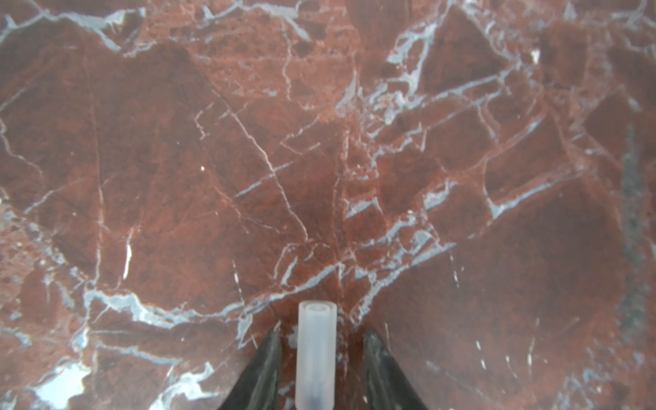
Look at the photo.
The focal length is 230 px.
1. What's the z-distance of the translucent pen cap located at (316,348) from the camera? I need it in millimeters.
Around 90 mm
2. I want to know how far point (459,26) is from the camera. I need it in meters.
Around 0.112 m
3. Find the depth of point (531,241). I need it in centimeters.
Around 10.5 cm
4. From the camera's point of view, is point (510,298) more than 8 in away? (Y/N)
N
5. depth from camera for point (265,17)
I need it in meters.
Around 0.110 m
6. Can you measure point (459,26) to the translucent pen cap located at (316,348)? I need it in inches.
Around 6.0 in
